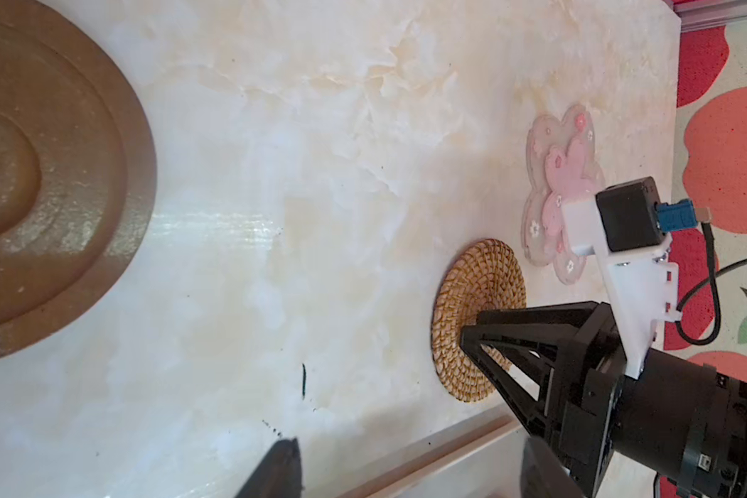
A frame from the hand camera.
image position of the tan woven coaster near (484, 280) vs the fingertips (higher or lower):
Higher
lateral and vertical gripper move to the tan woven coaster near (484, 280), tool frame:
Right 57 millimetres; down 121 millimetres
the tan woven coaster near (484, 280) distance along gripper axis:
215 millimetres
